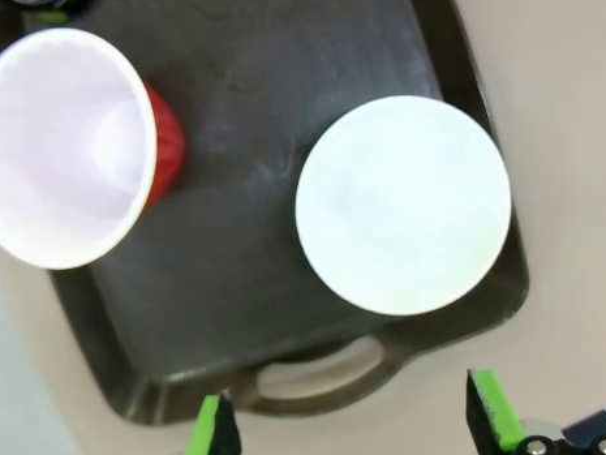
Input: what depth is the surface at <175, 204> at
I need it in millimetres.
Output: 290
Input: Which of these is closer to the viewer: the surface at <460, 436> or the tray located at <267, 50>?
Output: tray located at <267, 50>
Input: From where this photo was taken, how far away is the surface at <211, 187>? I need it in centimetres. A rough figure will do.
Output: 29
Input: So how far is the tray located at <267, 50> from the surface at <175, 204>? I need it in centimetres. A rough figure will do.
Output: 11
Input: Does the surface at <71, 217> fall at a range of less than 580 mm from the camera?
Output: yes
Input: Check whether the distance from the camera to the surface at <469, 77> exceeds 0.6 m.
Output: no
